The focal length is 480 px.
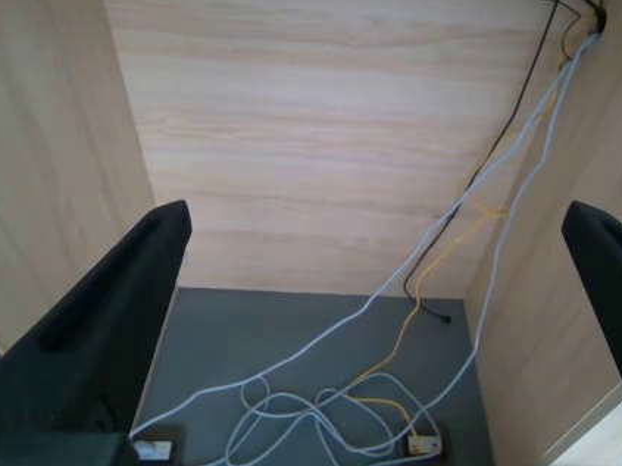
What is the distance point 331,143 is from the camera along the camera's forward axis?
0.931 meters

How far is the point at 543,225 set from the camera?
85.1cm

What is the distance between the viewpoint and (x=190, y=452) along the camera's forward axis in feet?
3.324

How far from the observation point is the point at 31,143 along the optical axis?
0.622 meters

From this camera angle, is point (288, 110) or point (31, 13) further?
point (288, 110)

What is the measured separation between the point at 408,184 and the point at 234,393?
0.577m

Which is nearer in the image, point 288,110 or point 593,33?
point 593,33

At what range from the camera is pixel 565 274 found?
2.552 feet

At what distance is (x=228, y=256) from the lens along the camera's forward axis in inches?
45.95

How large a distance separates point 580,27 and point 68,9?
2.404ft

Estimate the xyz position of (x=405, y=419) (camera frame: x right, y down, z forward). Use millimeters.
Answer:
(203, 402, 1050)

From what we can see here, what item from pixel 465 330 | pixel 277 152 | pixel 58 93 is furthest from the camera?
pixel 465 330

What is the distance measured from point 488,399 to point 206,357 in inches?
24.61

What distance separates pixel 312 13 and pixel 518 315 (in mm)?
657

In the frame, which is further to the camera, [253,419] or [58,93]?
[253,419]

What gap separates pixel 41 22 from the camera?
634 mm

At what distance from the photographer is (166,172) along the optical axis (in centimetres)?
100.2

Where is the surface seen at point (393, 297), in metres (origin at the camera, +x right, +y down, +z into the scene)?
(0.208, 0.165, 1.229)

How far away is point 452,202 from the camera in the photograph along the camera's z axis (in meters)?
1.018

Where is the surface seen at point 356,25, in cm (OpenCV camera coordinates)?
(7.3, -32.3, 77.7)

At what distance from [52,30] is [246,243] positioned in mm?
582

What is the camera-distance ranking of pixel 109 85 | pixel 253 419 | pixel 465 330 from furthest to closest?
pixel 465 330 → pixel 253 419 → pixel 109 85

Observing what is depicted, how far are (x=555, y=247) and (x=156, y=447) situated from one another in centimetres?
84.6
